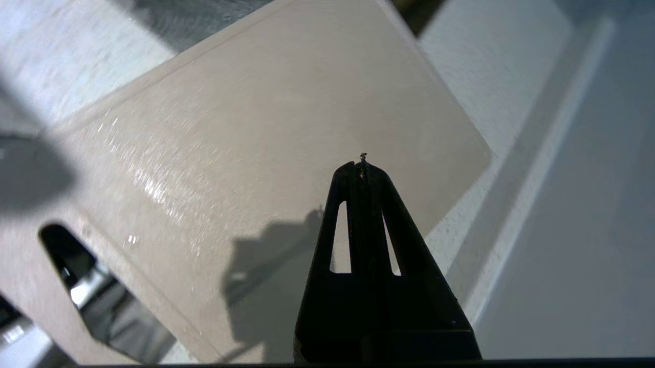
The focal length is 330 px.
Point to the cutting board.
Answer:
(286, 133)

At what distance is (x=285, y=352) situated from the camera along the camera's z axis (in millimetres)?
245

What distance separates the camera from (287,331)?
0.246 metres
